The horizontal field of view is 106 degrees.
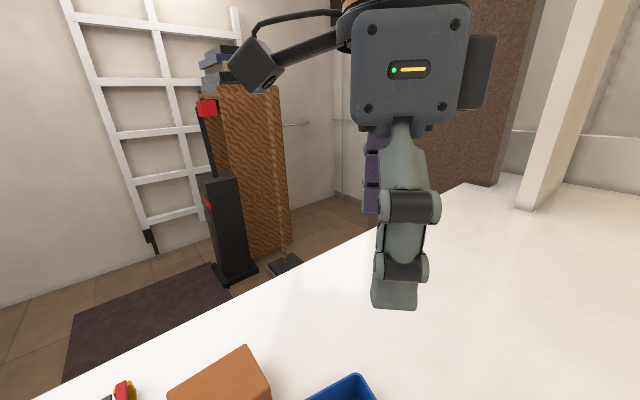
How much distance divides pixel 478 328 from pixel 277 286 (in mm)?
383

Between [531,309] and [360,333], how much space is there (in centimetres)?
32.6

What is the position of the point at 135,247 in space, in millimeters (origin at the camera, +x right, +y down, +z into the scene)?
(-1559, 401, 2048)

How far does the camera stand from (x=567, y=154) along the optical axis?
3.027 ft

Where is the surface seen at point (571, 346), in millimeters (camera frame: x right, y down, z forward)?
(397, 231, 382)

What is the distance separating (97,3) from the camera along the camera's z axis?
1.533m

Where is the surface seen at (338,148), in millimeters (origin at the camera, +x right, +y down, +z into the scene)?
(233, -648, 3049)

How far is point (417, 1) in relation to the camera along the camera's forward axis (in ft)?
0.338

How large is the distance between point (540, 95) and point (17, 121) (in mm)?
3194

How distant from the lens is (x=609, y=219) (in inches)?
29.34

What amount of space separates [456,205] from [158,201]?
220.6cm

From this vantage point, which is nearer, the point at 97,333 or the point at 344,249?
the point at 344,249

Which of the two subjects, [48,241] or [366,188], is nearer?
[366,188]

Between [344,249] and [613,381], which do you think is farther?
[344,249]

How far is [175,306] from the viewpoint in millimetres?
1599

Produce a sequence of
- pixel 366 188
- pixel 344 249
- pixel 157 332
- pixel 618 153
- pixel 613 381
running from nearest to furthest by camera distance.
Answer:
pixel 366 188 < pixel 613 381 < pixel 344 249 < pixel 618 153 < pixel 157 332

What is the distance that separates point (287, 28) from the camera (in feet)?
7.586

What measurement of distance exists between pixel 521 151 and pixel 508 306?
994mm

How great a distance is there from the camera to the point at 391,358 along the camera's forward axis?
0.375 m

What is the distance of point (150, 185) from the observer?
6.522 feet

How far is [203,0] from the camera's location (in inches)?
73.16

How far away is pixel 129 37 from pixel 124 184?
3.414 feet

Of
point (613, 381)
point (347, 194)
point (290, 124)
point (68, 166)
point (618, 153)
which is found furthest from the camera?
point (347, 194)
